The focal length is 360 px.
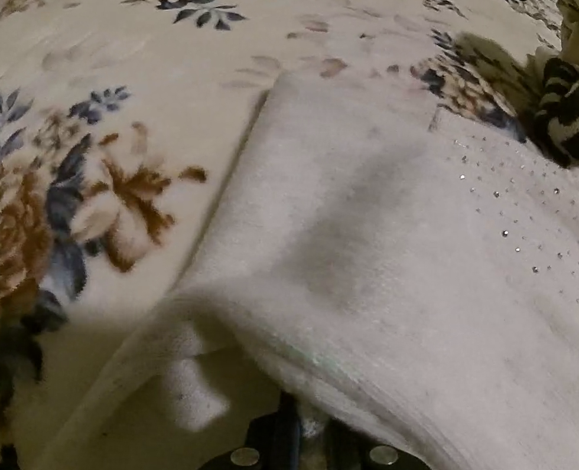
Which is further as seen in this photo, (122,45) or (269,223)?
(122,45)

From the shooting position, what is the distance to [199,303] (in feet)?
0.426

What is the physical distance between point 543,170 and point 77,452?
310 millimetres

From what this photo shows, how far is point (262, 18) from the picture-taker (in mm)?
256

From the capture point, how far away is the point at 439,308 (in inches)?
6.02

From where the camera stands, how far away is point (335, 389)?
10.2 cm

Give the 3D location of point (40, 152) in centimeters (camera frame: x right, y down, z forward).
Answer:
(-14.0, -5.2, 16.7)

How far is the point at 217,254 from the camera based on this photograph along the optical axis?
14.9cm

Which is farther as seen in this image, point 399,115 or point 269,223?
point 399,115

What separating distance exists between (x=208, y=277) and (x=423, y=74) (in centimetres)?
22.3

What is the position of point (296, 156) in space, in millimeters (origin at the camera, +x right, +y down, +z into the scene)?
(4, -41, 184)

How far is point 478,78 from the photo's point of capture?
267mm

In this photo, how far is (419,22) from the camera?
12.08 inches

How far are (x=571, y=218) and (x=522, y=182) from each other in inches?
1.77

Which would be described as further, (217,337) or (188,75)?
(188,75)

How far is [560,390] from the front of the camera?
0.140m

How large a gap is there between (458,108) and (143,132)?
0.211m

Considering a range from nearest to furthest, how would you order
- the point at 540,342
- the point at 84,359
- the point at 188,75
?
the point at 84,359 < the point at 540,342 < the point at 188,75

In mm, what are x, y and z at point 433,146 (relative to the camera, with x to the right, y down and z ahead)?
(87, -57, 207)

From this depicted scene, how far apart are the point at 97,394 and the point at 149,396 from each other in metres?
0.021

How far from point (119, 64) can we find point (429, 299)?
237mm

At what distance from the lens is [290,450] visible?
0.081m

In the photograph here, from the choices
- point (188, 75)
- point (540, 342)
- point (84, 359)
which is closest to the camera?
point (84, 359)
